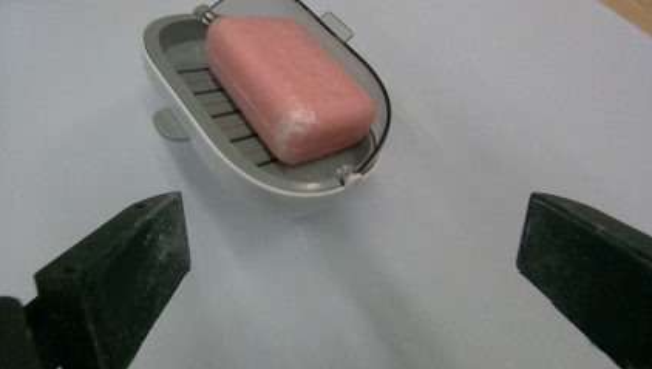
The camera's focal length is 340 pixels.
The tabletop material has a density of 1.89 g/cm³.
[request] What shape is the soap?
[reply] A rectangular block with rounded corners
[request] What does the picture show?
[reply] A pink bar of soap sits in an open white and grey soap dish on a pale surface, with two dark gripper fingers at the lower edges.
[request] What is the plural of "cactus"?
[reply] The plural of "cactus" is "cacti" or "cactuses".
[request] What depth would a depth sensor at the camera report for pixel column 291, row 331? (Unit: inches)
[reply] 6.2 inches.
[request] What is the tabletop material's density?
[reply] The tabletop material's density is 1.89 g/cm³.
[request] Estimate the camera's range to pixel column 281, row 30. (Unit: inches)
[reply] 6.4 inches.
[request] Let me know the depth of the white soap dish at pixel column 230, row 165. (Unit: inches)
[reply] 5.2 inches.
